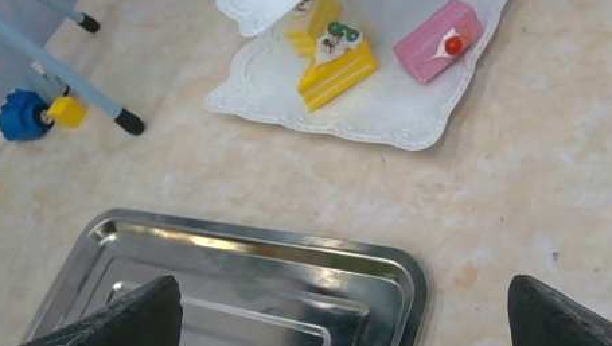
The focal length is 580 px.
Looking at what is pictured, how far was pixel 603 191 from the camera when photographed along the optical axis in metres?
0.360

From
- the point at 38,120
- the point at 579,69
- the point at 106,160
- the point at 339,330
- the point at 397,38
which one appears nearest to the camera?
the point at 339,330

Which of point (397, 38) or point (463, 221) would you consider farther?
point (397, 38)

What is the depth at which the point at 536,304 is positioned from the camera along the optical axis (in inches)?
4.82

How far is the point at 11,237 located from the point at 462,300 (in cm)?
48.4

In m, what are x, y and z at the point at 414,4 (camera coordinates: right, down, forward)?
(0.100, -0.152, 0.530)

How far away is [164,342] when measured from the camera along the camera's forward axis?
136 millimetres

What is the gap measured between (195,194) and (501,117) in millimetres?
274

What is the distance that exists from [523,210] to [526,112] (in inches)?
3.28

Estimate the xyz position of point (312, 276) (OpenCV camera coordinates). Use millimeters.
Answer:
(6, 76, 426)

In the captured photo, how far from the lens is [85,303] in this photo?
520 millimetres

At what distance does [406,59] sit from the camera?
1.541ft

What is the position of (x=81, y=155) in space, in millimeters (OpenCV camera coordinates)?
(-240, -18, 653)

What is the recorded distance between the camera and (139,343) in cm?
11.9

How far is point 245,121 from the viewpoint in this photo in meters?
0.562

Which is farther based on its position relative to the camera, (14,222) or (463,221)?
(14,222)

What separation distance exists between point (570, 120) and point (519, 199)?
7.2cm

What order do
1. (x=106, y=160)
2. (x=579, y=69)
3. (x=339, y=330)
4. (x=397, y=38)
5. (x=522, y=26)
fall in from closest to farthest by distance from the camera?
(x=339, y=330) < (x=579, y=69) < (x=522, y=26) < (x=397, y=38) < (x=106, y=160)

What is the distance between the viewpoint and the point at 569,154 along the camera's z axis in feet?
1.265

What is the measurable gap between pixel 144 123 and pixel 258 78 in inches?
5.71

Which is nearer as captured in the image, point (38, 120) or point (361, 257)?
point (361, 257)

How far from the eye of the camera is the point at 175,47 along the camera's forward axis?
2.267 feet

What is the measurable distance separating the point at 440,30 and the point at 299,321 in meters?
0.247
